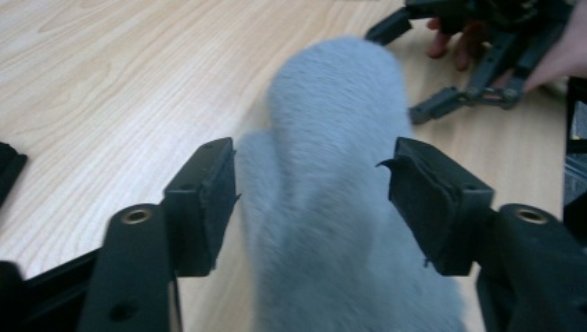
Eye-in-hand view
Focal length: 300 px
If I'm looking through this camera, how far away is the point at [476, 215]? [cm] 7.4
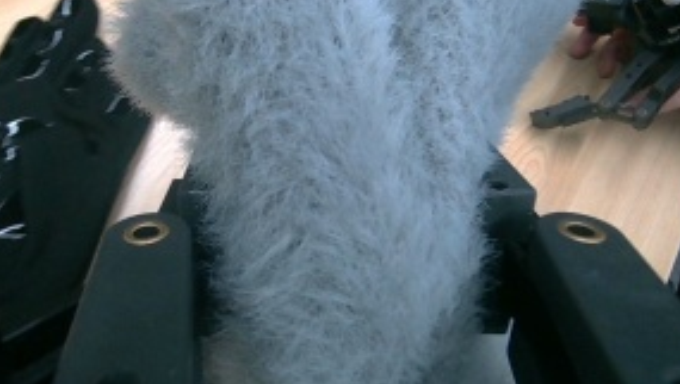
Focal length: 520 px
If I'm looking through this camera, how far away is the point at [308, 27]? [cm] 6.9
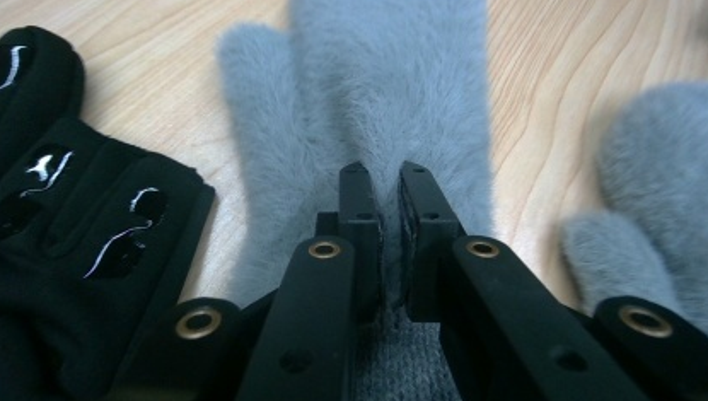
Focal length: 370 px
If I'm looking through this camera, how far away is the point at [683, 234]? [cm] 12.3
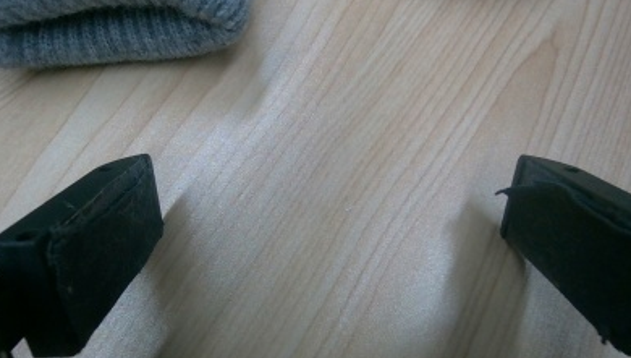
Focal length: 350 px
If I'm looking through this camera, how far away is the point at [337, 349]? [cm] 8.7
